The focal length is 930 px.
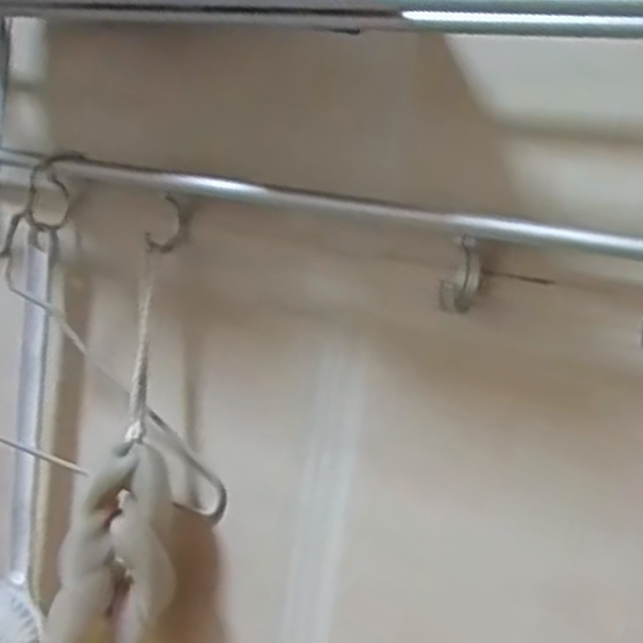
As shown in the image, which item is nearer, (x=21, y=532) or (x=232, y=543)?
(x=232, y=543)

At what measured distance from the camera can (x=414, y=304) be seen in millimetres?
551

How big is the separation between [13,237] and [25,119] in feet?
0.395

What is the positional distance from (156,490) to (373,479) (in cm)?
14.7

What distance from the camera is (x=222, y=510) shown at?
2.038ft

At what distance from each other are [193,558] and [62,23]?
1.300 feet

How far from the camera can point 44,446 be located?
2.261 ft

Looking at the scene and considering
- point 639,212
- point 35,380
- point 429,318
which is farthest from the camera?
point 35,380

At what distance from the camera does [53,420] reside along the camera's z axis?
0.693 meters

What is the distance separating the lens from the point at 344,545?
566mm

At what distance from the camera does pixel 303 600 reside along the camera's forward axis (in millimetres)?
574

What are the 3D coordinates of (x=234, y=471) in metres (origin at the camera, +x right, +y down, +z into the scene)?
(-0.058, 0.100, 0.610)

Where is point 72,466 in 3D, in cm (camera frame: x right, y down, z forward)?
(-19.3, 11.2, 70.3)

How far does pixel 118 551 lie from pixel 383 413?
0.651 feet

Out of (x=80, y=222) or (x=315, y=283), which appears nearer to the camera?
(x=315, y=283)

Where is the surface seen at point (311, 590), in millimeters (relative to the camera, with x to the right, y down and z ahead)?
(-6, 169, 573)

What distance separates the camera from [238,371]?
60.4 cm

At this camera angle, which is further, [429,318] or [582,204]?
[429,318]

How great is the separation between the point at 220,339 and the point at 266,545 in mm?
139

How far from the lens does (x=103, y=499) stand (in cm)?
59.5

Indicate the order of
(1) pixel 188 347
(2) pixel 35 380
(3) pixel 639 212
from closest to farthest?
(3) pixel 639 212 < (1) pixel 188 347 < (2) pixel 35 380

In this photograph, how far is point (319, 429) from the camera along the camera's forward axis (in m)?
0.578

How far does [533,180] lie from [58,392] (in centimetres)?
39.4
